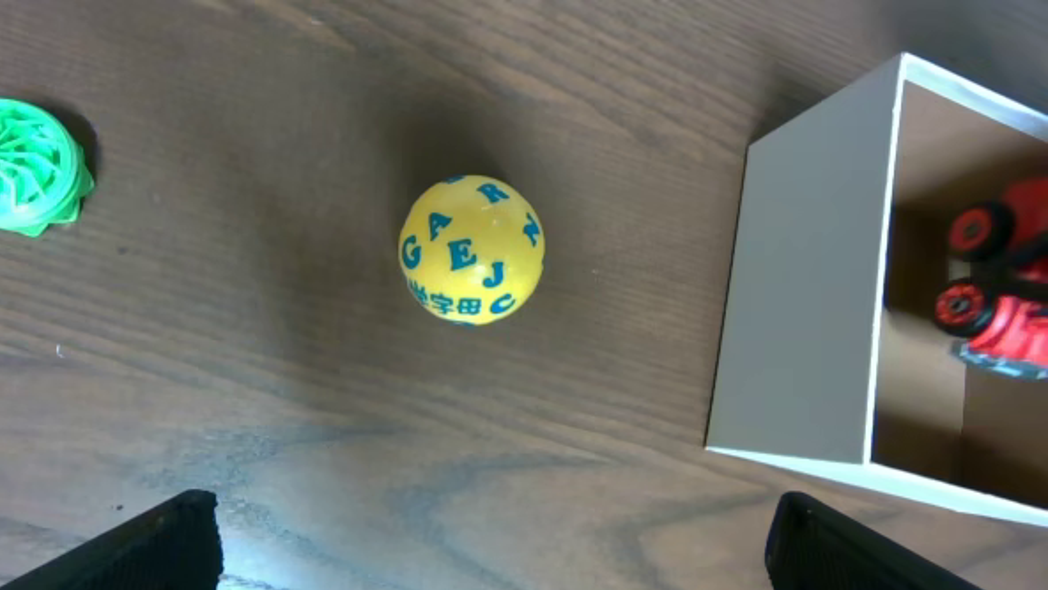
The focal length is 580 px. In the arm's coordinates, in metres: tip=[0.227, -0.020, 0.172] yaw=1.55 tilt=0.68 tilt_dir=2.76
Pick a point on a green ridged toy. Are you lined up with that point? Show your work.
Green ridged toy: pixel (4, 167)
Going straight down, the gripper lands at: (375, 454)
Error right in the image ~ -0.152 m
Error up in the image ~ 0.112 m
Image right, in the arm's axes = (cos(yaw), sin(yaw)) = (cos(1.55), sin(1.55)) = (0.021, 1.000)
Image up, in the arm's axes = (-sin(yaw), cos(yaw)) = (-1.000, 0.021)
Move = error right * image right + error up * image up = -0.152 * (0.021, 1.000) + 0.112 * (-1.000, 0.021) = (-0.115, -0.150) m
Target = tip + move = (0.227, -0.020) + (-0.115, -0.150) = (0.112, -0.170) m
Length of the move = sqrt((-0.115)**2 + (-0.150)**2) = 0.189 m
Lined up (within 0.02 m)? 0.189 >= 0.02, so no
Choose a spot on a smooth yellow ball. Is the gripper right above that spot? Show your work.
Smooth yellow ball: pixel (471, 238)
Going straight down, the gripper lands at: (375, 454)
Error right in the image ~ 0.028 m
Error up in the image ~ 0.088 m
Image right, in the arm's axes = (cos(yaw), sin(yaw)) = (cos(1.55), sin(1.55)) = (0.021, 1.000)
Image up, in the arm's axes = (-sin(yaw), cos(yaw)) = (-1.000, 0.021)
Move = error right * image right + error up * image up = 0.028 * (0.021, 1.000) + 0.088 * (-1.000, 0.021) = (-0.087, 0.030) m
Target = tip + move = (0.227, -0.020) + (-0.087, 0.030) = (0.140, 0.010) m
Length of the move = sqrt((-0.087)**2 + 0.030**2) = 0.092 m
Lined up (within 0.02 m)? 0.092 >= 0.02, so no
